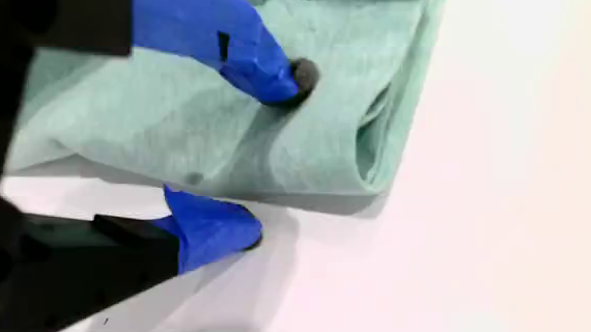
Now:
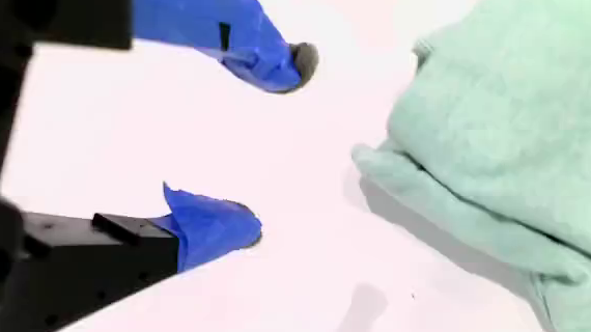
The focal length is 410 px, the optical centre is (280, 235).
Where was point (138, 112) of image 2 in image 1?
out of view
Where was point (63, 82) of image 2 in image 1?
out of view
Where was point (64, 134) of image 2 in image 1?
out of view
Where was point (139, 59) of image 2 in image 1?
out of view
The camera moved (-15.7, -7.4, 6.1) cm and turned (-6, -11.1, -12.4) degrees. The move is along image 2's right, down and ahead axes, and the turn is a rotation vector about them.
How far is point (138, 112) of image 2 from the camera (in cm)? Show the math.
Match in image 1: out of view, so can't triangulate
Depth by eye ≈ 37.6 cm
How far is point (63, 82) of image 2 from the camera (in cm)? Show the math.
Match in image 1: out of view, so can't triangulate
Depth by eye ≈ 50.9 cm
